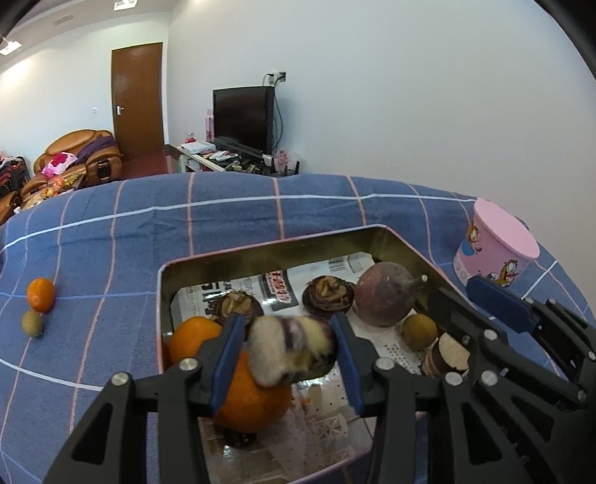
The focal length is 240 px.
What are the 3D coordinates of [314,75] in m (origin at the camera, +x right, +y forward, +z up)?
(0.104, 1.114, 0.942)

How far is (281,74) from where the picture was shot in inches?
49.83

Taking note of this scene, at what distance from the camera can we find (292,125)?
4.499 feet

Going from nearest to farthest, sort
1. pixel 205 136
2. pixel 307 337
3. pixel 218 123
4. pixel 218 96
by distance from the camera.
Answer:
pixel 307 337 → pixel 218 96 → pixel 218 123 → pixel 205 136

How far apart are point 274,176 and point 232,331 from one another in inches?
49.43

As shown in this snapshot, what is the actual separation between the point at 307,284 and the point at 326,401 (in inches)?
3.98

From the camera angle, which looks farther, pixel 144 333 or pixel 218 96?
pixel 218 96

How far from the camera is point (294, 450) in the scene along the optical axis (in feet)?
0.316

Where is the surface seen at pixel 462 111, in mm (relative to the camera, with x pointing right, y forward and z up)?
(642, 662, 519)

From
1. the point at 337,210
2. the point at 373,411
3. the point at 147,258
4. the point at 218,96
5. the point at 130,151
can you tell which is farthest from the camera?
the point at 130,151

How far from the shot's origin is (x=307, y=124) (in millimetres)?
1284

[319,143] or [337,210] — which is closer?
[337,210]

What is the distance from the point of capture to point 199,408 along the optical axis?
0.188 feet

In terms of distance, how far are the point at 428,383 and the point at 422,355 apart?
0.105 meters

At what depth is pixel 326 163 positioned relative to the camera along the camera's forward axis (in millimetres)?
1286

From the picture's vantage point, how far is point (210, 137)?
78.91 inches

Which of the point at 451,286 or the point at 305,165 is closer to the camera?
the point at 451,286

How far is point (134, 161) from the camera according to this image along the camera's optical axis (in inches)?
121.17

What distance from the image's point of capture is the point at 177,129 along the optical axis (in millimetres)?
2962

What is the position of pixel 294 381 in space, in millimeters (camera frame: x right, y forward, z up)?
(-1, 86, -57)

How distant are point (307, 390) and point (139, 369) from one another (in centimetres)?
11.6

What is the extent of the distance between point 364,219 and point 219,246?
15.3 cm

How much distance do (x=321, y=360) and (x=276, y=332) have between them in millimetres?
22
